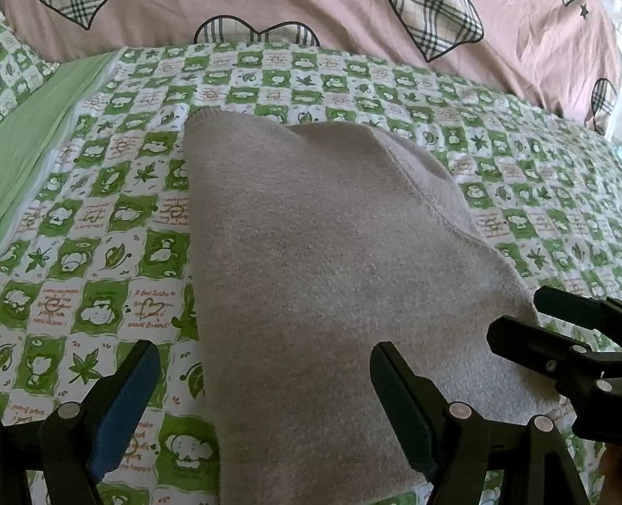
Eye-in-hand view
Depth reading at the beige knitted garment seen at x=324, y=284?
Answer:
17.0 cm
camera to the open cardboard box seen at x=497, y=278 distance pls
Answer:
no open cardboard box visible
At which pixel can you see a green-and-white checked bedspread, and how far away, in cm?
Answer:
x=73, y=242, 22.5 cm
